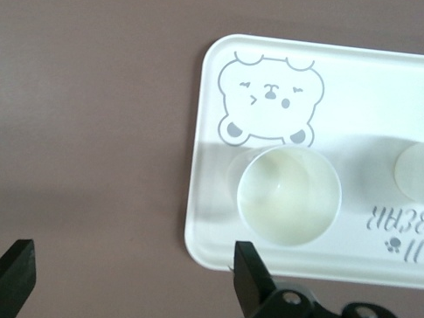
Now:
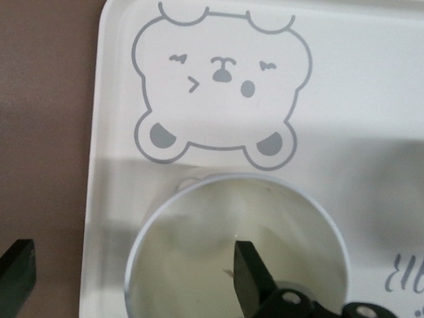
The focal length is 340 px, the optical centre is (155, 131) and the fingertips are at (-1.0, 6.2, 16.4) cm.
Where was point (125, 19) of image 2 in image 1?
[215, 61]
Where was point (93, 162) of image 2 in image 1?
[196, 144]
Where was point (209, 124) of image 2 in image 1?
[262, 123]
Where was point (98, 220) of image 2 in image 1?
[196, 179]
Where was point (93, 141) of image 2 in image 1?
[196, 132]
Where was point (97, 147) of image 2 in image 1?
[197, 135]
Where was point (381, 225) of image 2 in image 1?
[364, 187]
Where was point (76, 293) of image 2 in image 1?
[182, 222]
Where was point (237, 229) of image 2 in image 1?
[278, 185]
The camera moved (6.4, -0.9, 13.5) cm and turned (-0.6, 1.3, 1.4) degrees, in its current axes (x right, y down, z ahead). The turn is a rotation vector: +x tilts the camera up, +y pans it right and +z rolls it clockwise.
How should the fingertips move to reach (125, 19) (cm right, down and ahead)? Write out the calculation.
In image 1: (215, 61)
Lens distortion: small
Without the rotation = (215, 61) rotated by (0.6, -1.3, -1.4) degrees = (205, 56)
Shift in x = 205 - 125 = 80 px
Pixels from centre = 205 - 155 = 50 px
Depth = (focal length * move right - pixels from centre * move ahead) / shift = (340 * 6.4 - 50 * 13.5) / 80 = (2176 - 675) / 80 = 1501 / 80 = 18.8 cm
Right of the camera = (x - centre x) * depth / focal length = (125 - 155) * 18.8 / 340 = -1.7 cm
Down from the camera = (y - centre y) * depth / focal length = (19 - 131) * 18.8 / 340 = -6.2 cm
From the fingertips = (right, down, depth) - fingertips = (-1.7, -6.2, 18.8) - (-1.0, 6.2, 16.4) = (-0.7, -12.4, 2.4) cm
Between the fingers? no
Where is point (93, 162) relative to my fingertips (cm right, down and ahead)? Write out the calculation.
In image 1: (196, 144)
Lens distortion: small
Without the rotation = (196, 144) rotated by (0.6, -1.3, -1.4) degrees = (188, 139)
Shift in x = 188 - 93 = 95 px
Pixels from centre = 188 - 155 = 33 px
Depth = (focal length * move right - pixels from centre * move ahead) / shift = (340 * 6.4 - 33 * 13.5) / 95 = (2176 - 445.5) / 95 = 1730.5 / 95 = 18.2 cm
Right of the camera = (x - centre x) * depth / focal length = (93 - 155) * 18.2 / 340 = -3.3 cm
Down from the camera = (y - centre y) * depth / focal length = (162 - 131) * 18.2 / 340 = 1.7 cm
From the fingertips = (right, down, depth) - fingertips = (-3.3, 1.7, 18.2) - (-1.0, 6.2, 16.4) = (-2.3, -4.5, 1.8) cm
Between the fingers? no
